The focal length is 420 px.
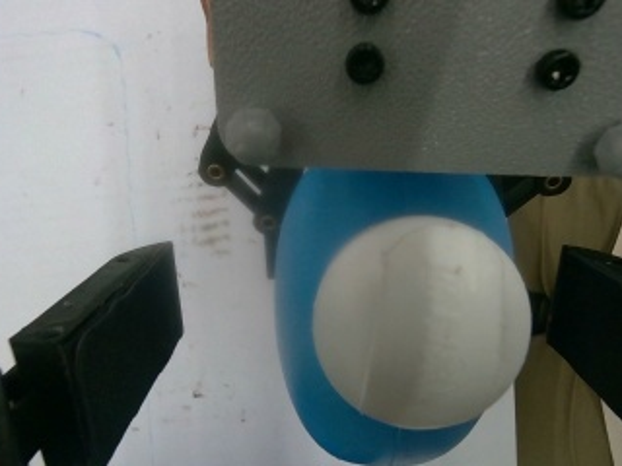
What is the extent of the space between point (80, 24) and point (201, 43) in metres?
0.097

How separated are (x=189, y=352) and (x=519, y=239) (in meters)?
0.352

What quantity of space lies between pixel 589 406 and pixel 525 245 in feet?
0.583

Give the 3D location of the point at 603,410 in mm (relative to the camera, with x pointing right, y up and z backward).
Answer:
(296, -180, -416)

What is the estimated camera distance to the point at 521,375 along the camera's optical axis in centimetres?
46.0

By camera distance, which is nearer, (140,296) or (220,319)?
(140,296)

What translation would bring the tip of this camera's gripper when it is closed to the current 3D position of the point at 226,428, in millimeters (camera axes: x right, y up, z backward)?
(-80, -150, -227)

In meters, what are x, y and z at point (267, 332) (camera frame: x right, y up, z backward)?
(-0.035, -0.080, -0.338)

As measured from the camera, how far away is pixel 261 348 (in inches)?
13.32

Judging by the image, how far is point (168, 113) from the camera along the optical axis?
1.105 feet

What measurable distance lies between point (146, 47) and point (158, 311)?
313mm

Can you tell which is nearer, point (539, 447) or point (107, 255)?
point (107, 255)

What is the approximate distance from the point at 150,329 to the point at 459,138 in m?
0.069

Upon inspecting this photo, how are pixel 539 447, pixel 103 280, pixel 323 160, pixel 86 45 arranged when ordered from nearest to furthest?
pixel 323 160
pixel 103 280
pixel 86 45
pixel 539 447

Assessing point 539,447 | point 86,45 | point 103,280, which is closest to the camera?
point 103,280

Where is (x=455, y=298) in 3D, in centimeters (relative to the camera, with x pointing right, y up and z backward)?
(1.7, -0.8, -4.9)

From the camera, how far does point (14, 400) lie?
6.1cm

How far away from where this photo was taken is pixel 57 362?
0.060 meters

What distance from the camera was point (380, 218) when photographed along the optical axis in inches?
2.41

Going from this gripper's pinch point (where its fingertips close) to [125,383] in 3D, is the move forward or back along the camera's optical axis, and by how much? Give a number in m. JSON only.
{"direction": "back", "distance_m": 0.038}

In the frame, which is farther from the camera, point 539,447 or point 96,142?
point 539,447

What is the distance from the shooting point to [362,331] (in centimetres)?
5.4

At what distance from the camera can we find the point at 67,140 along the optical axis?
0.338 metres

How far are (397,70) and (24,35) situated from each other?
0.396 m

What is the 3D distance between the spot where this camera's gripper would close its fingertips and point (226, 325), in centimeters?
24.8

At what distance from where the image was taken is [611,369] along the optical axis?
0.075m

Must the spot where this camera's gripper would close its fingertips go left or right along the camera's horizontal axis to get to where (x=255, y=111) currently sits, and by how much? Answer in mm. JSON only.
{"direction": "left", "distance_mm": 19}
